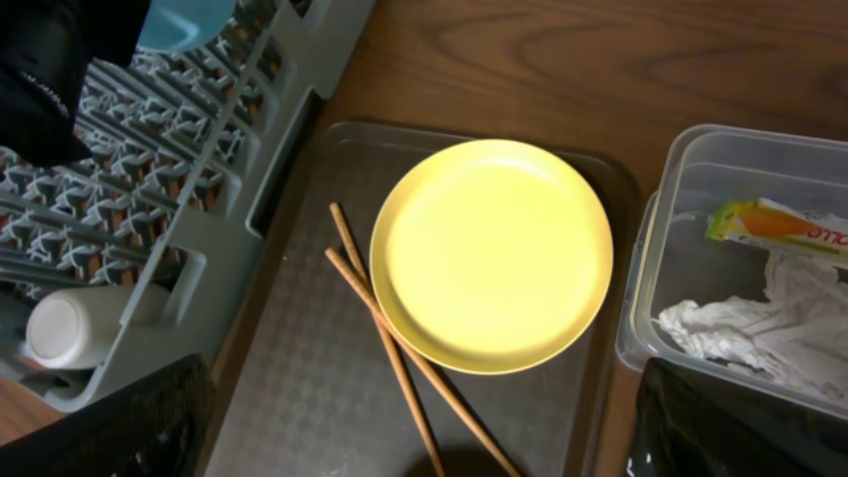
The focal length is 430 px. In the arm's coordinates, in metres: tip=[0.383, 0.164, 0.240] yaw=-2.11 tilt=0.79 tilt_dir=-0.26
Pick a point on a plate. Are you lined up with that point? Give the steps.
Plate: pixel (493, 237)
Where the gripper would land if it went straight down: (508, 385)
Gap right in the picture ≈ -0.005 m
Gap up in the picture ≈ 0.114 m
Picture right, in the arm's axes = (cos(yaw), sin(yaw)) = (cos(-2.11), sin(-2.11)) = (-0.513, -0.858)
Picture up, in the arm's axes = (-sin(yaw), cos(yaw)) = (0.858, -0.513)
Move = gap right × picture right + gap up × picture up = -0.005 × (-0.513, -0.858) + 0.114 × (0.858, -0.513) = (0.100, -0.054) m
Goal = tip + move = (0.383, 0.164) + (0.100, -0.054) = (0.483, 0.110) m
Distance to move = √(0.100² + (-0.054)²) = 0.114 m
Lined up (within 0.02 m)? 0.114 ≥ 0.02, so no
